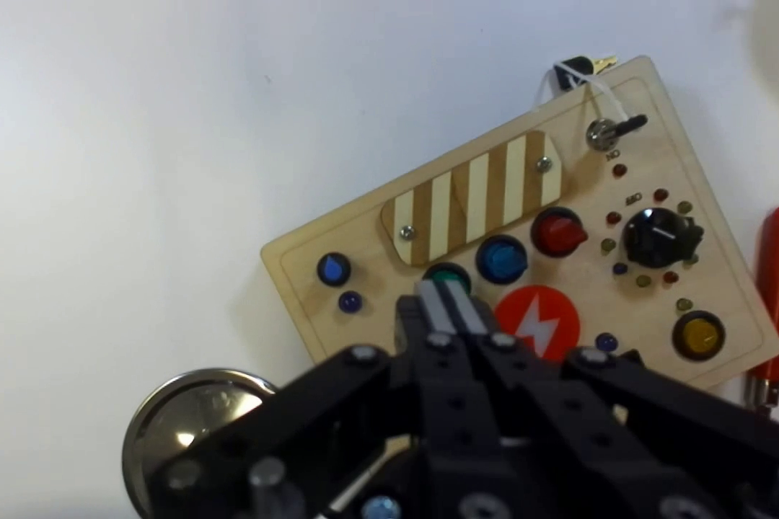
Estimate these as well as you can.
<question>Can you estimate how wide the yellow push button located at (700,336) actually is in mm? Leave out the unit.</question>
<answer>22</answer>
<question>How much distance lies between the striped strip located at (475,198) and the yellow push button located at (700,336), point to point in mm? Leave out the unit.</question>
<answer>113</answer>
